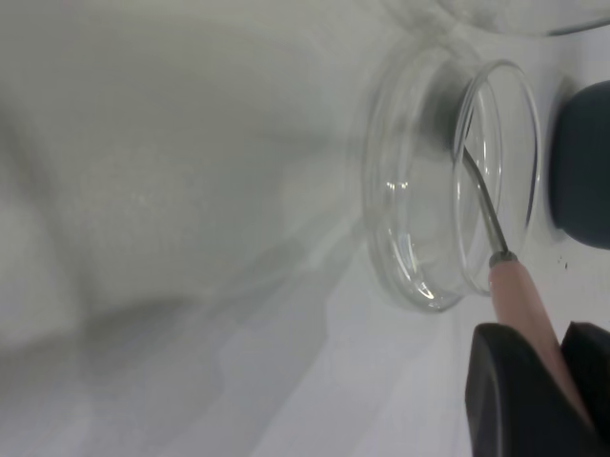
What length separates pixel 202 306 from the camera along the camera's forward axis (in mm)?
126

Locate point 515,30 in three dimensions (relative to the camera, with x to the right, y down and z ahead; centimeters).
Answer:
(9.0, -9.0, 26.0)

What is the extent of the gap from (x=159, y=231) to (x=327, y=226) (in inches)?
2.23

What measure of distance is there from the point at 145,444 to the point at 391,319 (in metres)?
0.098

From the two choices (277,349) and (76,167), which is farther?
(277,349)

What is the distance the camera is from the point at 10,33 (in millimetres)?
90

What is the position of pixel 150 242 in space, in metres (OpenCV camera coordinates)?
(-0.031, 0.001, 0.114)

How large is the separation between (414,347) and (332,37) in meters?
0.113

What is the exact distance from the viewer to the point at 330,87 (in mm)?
156

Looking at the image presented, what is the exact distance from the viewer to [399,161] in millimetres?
188

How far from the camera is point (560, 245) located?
0.347m

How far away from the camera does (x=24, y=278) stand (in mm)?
95

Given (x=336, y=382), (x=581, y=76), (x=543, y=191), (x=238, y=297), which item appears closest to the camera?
(x=238, y=297)

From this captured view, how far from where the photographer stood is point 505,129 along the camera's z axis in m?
0.262

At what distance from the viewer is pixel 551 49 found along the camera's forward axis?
30.3 cm

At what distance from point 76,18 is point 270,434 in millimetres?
105

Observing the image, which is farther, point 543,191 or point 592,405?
point 543,191

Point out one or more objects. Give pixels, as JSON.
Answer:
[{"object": "pink handle", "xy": [526, 315]}]
